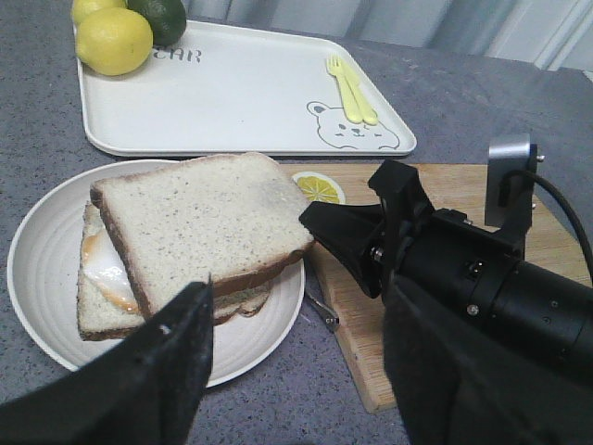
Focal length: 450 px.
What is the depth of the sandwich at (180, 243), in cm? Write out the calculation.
True size ≈ 15.0 cm
Edge pixels: (80, 258), (303, 226)
Size in the image = √((303 - 80)² + (258 - 226)²) = 225 px
Depth = focal length × true size / size in the image = 450 × 15.0 / 225 = 30.0 cm
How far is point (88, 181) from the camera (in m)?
0.35
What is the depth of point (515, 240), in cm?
24.3
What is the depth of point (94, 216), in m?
0.33
